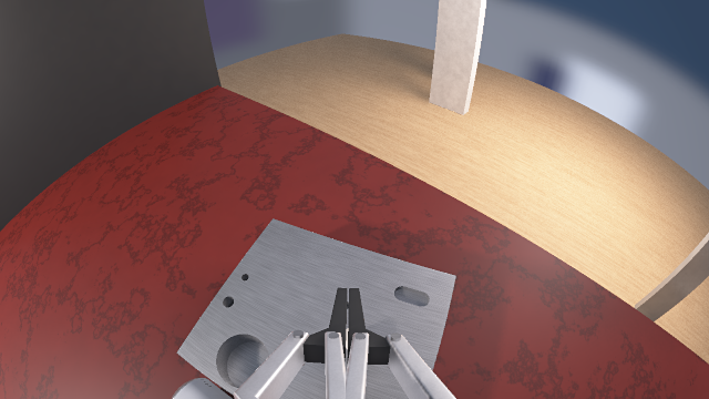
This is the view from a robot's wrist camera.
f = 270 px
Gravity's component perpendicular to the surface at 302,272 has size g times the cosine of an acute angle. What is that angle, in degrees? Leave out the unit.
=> 0
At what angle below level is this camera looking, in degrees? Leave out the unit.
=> 44
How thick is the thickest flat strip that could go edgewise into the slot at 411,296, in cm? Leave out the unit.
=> 1.3
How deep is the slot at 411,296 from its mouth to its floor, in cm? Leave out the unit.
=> 0.6
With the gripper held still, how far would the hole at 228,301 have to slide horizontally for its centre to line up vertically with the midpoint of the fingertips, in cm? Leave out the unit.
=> 10.1
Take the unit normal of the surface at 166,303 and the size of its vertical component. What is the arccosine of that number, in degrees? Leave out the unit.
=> 0
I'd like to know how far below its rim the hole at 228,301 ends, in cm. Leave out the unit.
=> 1.1
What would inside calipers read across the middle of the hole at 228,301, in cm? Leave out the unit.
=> 1.0
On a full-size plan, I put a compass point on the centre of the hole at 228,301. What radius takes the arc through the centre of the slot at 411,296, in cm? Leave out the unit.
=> 14.9
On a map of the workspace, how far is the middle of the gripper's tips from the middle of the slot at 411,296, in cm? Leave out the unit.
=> 5.2
